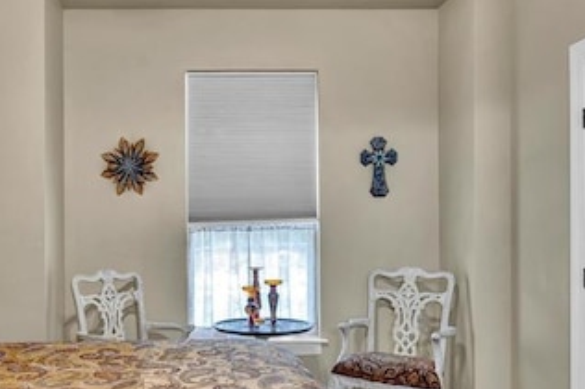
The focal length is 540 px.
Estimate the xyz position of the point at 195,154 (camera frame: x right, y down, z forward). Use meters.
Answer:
(-0.72, -0.28, 3.91)

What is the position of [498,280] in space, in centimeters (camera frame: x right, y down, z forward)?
(128, 56, 362)

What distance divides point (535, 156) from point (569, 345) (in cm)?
107

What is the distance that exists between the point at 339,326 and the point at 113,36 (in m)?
2.56

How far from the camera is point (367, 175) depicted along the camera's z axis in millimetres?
4071

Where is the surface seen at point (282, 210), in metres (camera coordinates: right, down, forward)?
(-0.09, 0.12, 3.97)

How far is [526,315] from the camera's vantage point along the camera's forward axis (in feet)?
11.3

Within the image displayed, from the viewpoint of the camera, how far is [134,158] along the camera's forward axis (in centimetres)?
376

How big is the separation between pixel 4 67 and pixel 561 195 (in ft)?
10.8

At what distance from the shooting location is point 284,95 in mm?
4055

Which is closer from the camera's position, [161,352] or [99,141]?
[161,352]

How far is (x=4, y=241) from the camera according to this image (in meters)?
3.10

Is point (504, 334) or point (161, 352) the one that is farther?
point (504, 334)

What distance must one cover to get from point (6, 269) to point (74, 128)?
1137mm

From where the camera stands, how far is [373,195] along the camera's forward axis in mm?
4053

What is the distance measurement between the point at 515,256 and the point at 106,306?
264cm

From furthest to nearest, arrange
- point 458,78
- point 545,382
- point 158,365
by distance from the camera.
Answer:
point 458,78 > point 545,382 > point 158,365

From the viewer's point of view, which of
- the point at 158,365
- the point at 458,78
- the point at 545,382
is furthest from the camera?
the point at 458,78

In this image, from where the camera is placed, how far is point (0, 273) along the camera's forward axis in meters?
3.08

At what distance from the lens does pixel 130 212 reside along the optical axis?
3752 millimetres

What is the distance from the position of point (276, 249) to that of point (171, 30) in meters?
1.73

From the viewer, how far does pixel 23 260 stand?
3107 mm

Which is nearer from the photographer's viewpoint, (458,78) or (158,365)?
(158,365)
